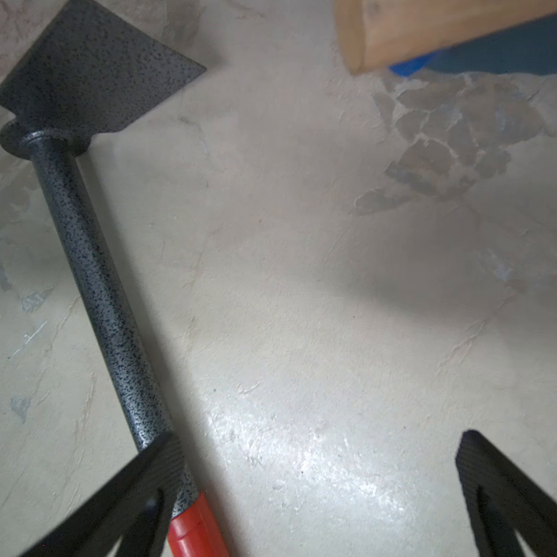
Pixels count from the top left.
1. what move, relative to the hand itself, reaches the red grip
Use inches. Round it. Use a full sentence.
For the tool tip to get to the red grip, move it 3 in left, 5 in down and 1 in forward.
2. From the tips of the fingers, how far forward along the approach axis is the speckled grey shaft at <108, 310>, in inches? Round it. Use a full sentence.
The forward distance from the fingertips along the gripper's axis to the speckled grey shaft at <108, 310> is 4 in.
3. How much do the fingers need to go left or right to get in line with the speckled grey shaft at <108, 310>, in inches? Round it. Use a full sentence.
The lateral offset of the speckled grey shaft at <108, 310> from the gripper fingertips is 5 in left.
